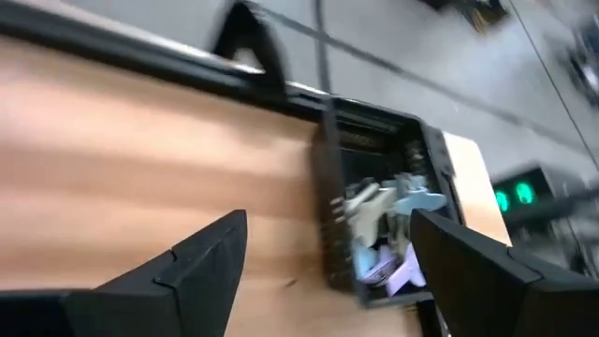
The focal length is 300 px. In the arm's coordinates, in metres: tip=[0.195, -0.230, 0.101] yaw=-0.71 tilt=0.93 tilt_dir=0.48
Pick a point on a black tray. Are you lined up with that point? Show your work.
Black tray: at (333, 206)
Where the gripper would land, going straight down: (240, 271)
Offset right in the picture ~ 0.055 m
Offset up in the picture ~ 0.045 m
Picture right, in the arm's axes = (cos(yaw), sin(yaw)) = (cos(-0.71), sin(-0.71)) = (0.758, -0.652)
Picture up, in the arm's axes = (-sin(yaw), cos(yaw)) = (0.652, 0.758)
Move = offset right * picture right + offset up * picture up = 0.055 * (0.758, -0.652) + 0.045 * (0.652, 0.758) = (0.071, -0.002) m
New position = tip + move = (0.195, -0.230) + (0.071, -0.002) = (0.266, -0.232) m
Length of the move = sqrt(0.071**2 + (-0.002)**2) = 0.071 m
Lined up (within 0.02 m)? 0.071 >= 0.02, so no
